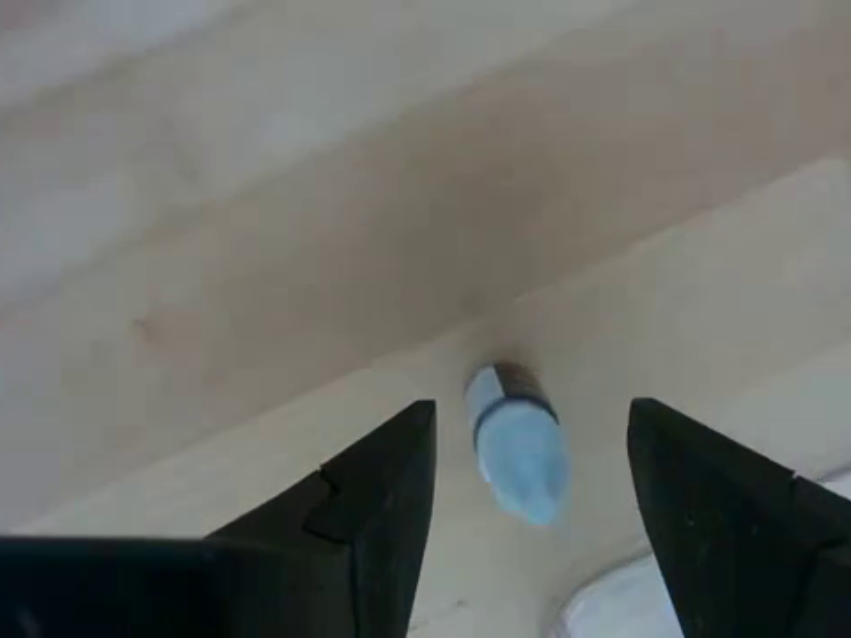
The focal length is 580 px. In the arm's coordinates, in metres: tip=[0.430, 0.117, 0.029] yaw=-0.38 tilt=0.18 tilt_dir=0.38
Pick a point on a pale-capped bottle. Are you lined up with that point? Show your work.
Pale-capped bottle: pixel (515, 445)
Where the gripper would land: (482, 364)
Error right in the image ≈ 0.004 m
Error up in the image ≈ -0.013 m
Image right, in the arm's axes = (cos(yaw), sin(yaw)) = (cos(-0.38), sin(-0.38)) = (0.929, -0.371)
Image up, in the arm's axes = (-sin(yaw), cos(yaw)) = (0.371, 0.929)
Move = error right × image right + error up × image up = 0.004 × (0.929, -0.371) + (-0.013) × (0.371, 0.929) = (-0.001, -0.014) m
New position = tip + move = (0.430, 0.117) + (-0.001, -0.014) = (0.429, 0.103) m
Distance to move = √((-0.001)² + (-0.014)²) = 0.014 m
Lined up (within 0.02 m)? 0.014 < 0.02, so yes
